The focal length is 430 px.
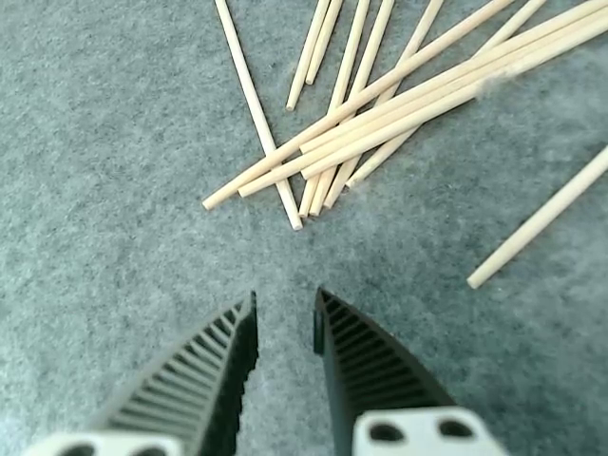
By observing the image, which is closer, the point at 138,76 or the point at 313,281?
the point at 313,281

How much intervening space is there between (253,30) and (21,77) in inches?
5.27

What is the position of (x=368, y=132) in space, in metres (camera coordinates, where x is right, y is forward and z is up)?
(0.026, 0.156, 0.033)

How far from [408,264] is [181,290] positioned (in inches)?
3.26

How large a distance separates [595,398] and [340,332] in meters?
0.074

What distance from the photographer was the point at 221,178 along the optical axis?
0.174m

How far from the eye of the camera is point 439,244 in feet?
0.456

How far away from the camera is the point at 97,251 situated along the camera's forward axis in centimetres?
17.9

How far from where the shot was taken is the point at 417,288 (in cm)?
13.7

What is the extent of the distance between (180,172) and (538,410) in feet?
0.491

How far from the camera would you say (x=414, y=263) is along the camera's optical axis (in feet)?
0.457

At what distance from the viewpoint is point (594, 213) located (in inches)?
5.25

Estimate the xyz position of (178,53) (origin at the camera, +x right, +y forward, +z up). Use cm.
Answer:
(-5.6, 20.5, 8.0)

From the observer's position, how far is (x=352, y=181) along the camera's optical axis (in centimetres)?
15.3

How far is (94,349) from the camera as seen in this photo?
164 mm

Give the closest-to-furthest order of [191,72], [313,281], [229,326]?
[229,326] → [313,281] → [191,72]

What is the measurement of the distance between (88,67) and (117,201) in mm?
83

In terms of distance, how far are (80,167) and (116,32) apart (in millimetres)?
75

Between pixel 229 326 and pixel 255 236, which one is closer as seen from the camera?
pixel 229 326

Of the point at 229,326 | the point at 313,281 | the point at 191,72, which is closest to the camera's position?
the point at 229,326

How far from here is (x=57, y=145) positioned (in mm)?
210

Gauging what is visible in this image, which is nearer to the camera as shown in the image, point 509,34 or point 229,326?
point 229,326

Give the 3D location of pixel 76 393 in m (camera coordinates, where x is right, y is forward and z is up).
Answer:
(-0.081, 0.160, -0.063)
